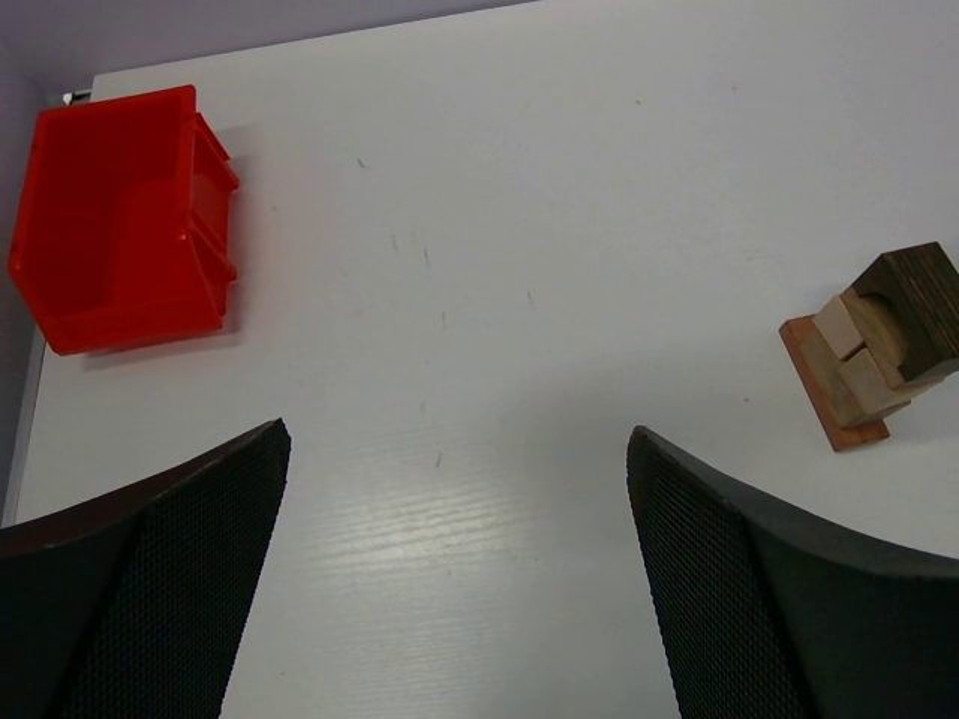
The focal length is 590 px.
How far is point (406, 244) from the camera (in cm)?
45.5
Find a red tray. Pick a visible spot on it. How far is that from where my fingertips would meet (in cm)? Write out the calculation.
Where the fingertips would meet: at (454, 433), depth ≈ 14.9 cm
Red tray: at (117, 253), depth ≈ 46.7 cm
Ahead = object depth - fingertip depth = 46.7 - 14.9 = 31.8 cm
Right of the fingertips ≈ -28.3 cm
Down from the fingertips ≈ -10.6 cm
Distance = √(ahead² + right² + down²) = √(31.8² + (-28.3)² + (-10.6)²) = 43.9 cm
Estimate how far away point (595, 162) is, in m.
0.469
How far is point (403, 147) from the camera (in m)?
0.493
